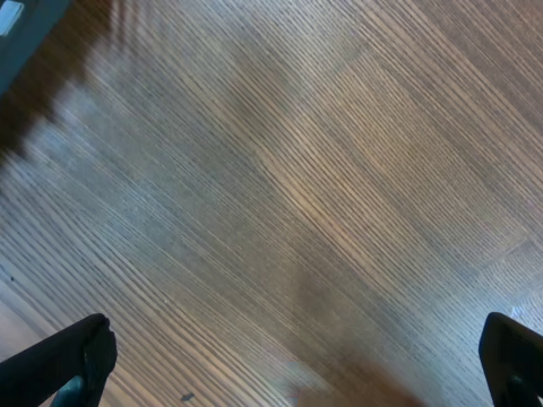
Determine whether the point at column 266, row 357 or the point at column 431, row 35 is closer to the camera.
point at column 431, row 35

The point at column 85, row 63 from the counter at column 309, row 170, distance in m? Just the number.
0.157

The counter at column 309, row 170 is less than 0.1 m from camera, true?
no

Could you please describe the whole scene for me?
The view looks at a brown wood-grain surface with light reflecting off it and a few soft shadows. Two black gripper fingers reach in from the lower corners, and part of a dark grey object shows in the top-left corner. The middle of the surface is empty.

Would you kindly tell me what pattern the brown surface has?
It has a streaky wood grain of fine lines running diagonally.

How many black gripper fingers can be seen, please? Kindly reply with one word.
Two

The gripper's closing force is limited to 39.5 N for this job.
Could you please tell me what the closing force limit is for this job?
The closing force limit is 39.5 N.

